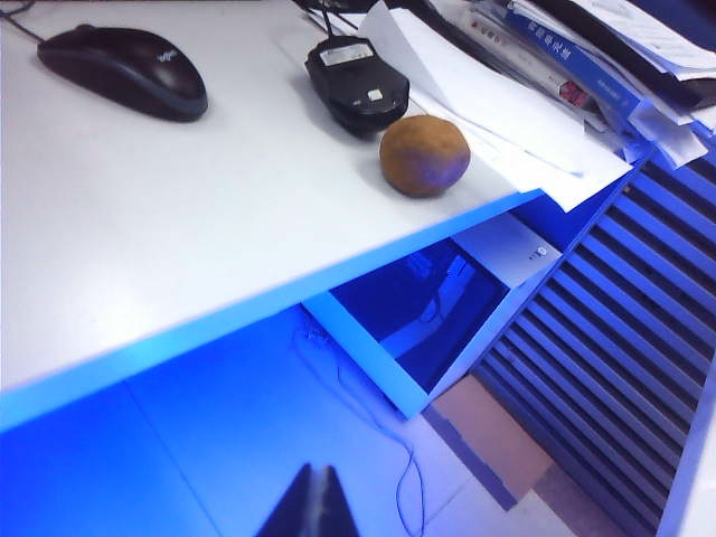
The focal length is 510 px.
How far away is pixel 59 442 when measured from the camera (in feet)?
2.905

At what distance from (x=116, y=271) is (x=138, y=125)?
0.131 metres

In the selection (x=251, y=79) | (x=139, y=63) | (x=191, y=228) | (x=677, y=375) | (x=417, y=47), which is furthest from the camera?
(x=677, y=375)

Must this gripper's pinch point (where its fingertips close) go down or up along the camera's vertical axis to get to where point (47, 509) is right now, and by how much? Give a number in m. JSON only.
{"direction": "down", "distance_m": 0.343}

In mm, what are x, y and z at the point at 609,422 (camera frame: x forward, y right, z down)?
(1127, 533, 337)

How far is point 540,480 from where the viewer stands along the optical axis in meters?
1.188

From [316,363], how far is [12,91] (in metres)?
0.965

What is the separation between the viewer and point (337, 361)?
4.045 feet

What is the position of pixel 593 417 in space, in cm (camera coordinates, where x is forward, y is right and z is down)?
(115.0, 50.9, 33.3)

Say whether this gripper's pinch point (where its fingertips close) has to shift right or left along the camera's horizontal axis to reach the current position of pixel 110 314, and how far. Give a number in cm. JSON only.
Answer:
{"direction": "left", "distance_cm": 10.3}

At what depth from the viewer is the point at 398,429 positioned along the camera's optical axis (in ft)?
3.790

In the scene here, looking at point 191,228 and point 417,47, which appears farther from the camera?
point 417,47

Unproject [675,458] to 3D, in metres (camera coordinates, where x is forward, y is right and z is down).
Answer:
(1.050, 0.634, 0.388)

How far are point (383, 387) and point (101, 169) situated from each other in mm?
974

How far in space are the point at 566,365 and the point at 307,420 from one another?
1.953 ft

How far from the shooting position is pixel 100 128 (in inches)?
12.31

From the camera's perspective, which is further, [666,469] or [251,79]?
[666,469]

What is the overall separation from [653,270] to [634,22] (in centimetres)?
47.4

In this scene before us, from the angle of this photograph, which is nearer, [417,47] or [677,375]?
[417,47]

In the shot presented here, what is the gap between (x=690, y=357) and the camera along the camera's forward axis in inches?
38.19

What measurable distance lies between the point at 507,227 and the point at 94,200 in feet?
2.808

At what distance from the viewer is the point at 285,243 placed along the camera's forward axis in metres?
0.298

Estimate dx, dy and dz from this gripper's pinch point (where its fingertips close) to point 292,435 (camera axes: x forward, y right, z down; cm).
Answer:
(96.2, -14.7, 30.7)

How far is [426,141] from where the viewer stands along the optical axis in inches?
14.05

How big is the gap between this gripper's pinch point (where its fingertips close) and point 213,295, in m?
0.171

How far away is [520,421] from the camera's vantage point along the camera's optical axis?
4.182 feet

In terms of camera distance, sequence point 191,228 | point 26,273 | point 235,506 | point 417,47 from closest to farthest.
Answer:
point 26,273, point 191,228, point 417,47, point 235,506
